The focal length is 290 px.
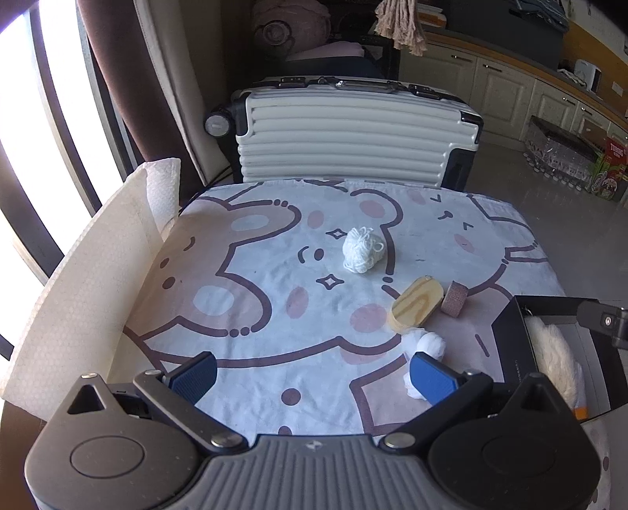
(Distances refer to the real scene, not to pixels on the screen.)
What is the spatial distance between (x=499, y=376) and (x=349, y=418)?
20.0cm

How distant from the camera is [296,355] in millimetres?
339

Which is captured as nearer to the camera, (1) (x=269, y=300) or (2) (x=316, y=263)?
(1) (x=269, y=300)

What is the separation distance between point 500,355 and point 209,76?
0.755 metres

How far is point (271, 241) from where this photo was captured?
1.514ft

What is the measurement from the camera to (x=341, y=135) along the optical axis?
488 mm

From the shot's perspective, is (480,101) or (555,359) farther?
(480,101)

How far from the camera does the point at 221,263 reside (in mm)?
438

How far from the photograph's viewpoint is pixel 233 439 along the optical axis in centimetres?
6.0

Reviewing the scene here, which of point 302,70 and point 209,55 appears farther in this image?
point 302,70

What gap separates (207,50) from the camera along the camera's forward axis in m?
0.464

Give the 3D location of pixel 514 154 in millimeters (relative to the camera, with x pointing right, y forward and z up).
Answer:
(1053, 1146, 687)

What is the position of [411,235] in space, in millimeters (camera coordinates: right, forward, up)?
(166, 466, 84)

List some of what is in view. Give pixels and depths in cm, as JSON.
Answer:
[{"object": "wrinkled tablecloth", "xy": [255, 283], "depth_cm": 40.8}, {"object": "ribbed cream suitcase", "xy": [349, 135], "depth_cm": 48.8}]

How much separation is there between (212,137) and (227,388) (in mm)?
469

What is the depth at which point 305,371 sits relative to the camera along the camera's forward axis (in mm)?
325

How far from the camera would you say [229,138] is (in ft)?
1.669

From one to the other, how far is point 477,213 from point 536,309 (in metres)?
0.262
